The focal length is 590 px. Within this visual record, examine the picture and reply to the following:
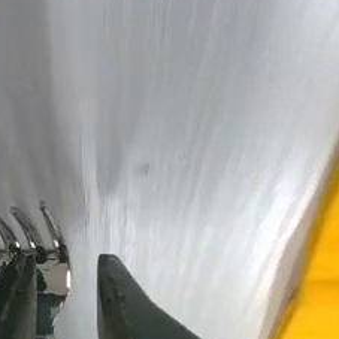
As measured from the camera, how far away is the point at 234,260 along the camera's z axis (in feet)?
0.584

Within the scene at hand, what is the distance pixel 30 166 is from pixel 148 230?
0.040 meters

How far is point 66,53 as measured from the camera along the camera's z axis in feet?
0.417

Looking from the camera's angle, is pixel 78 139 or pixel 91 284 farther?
pixel 91 284

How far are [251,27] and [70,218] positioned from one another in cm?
7.2

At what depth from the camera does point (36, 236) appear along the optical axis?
16.4 cm

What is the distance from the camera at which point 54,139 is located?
0.143 m

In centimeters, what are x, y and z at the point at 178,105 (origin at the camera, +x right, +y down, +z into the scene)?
(0.2, -1.5, 13.9)

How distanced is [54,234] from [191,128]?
52mm

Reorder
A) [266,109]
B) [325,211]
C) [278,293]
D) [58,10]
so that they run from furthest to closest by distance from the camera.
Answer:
[278,293] → [325,211] → [266,109] → [58,10]

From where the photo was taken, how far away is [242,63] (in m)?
0.132

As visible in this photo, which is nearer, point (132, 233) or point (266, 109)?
point (266, 109)

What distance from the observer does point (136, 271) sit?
180mm

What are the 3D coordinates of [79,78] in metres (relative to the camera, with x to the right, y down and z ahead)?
(-0.020, -0.021, 0.132)

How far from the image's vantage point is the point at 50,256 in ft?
0.553

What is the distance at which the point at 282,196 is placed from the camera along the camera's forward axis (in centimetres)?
16.1

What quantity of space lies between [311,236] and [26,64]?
9.3cm
